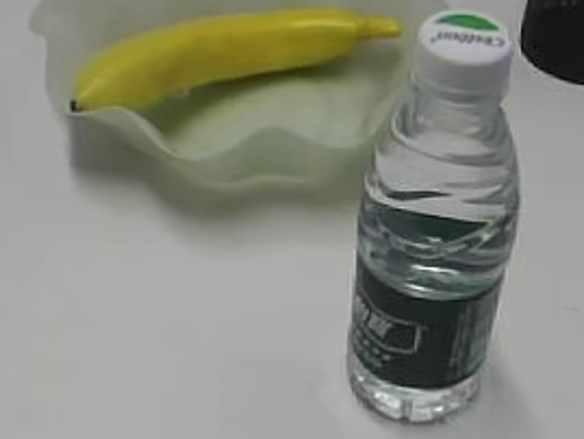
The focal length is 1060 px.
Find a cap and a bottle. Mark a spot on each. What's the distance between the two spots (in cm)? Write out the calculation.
Cap: at (463, 44), depth ≈ 33.7 cm
Bottle: at (439, 207), depth ≈ 36.0 cm
Gap across the image ≈ 4.9 cm
Depth gap = 36.0 - 33.7 = 2.3 cm
Total distance = sqrt(gap across the image^2 + depth gap^2) = sqrt(4.9^2 + 2.3^2) = 5.4 cm
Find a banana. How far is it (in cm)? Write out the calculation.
Location: (140, 70)
Edges: (223, 16), (238, 77)
Span in the image = sqrt((238 - 223)^2 + (77 - 16)^2) = 63 px
Physical span ≈ 3.2 cm
Distance from the camera = focal length * physical span / span in the image = 1060 * 3.2 / 63 = 53.8 cm
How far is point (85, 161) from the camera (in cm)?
54.0
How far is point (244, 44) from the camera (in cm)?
56.5
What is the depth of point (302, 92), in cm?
58.9
